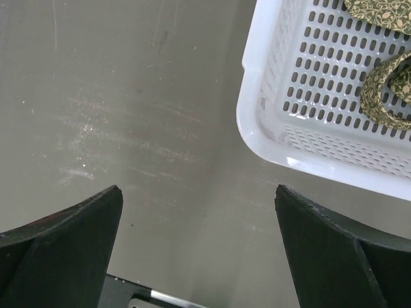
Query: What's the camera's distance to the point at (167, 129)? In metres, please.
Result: 0.302 metres or so.
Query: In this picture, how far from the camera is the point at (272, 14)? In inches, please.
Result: It's 6.9 inches away.
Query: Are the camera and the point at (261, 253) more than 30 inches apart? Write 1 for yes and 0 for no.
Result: 0
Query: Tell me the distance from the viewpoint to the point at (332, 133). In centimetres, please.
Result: That's 26.9 centimetres.
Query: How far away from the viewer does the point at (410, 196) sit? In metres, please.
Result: Its depth is about 0.177 metres.
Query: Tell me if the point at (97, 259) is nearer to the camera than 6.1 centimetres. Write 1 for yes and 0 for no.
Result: 0
